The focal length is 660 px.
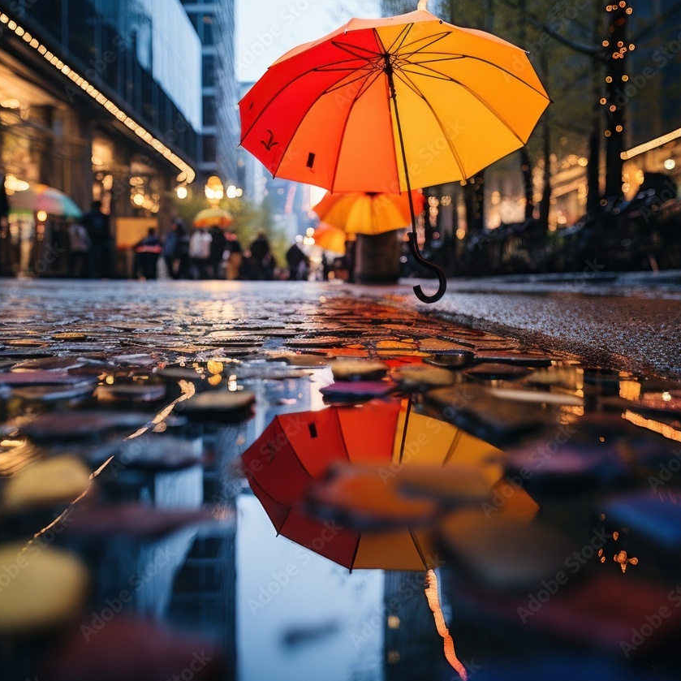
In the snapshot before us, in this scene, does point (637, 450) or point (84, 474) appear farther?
point (637, 450)

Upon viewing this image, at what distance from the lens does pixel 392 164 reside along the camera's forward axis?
4270 millimetres

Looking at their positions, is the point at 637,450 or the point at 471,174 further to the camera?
the point at 471,174

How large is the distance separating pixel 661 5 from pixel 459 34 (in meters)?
29.5

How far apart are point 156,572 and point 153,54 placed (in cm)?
3388

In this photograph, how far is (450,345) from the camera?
7.92 ft

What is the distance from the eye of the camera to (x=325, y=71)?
3.79 meters

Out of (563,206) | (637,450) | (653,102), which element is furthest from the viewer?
(563,206)

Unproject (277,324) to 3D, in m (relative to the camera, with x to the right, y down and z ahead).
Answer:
(-0.33, -0.08, 3.40)

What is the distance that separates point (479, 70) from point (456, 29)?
15.0 inches

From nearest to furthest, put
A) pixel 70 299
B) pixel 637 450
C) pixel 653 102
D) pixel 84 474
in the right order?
1. pixel 84 474
2. pixel 637 450
3. pixel 70 299
4. pixel 653 102

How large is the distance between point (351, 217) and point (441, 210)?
2556 centimetres

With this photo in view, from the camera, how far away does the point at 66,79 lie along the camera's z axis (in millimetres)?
19972

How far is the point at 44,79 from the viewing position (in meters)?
19.4

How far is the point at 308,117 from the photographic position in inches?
159

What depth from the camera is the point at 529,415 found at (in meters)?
1.16

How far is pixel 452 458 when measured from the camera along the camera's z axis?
88 cm

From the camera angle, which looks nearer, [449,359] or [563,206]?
[449,359]

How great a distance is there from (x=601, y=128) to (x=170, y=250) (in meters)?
12.0

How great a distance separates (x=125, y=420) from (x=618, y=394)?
0.99 meters

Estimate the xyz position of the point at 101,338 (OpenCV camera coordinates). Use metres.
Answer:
(-0.93, -0.01, 2.54)

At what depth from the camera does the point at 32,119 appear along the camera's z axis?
2073 centimetres

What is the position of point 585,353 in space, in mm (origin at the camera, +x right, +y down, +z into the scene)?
(789, 41, 2151)
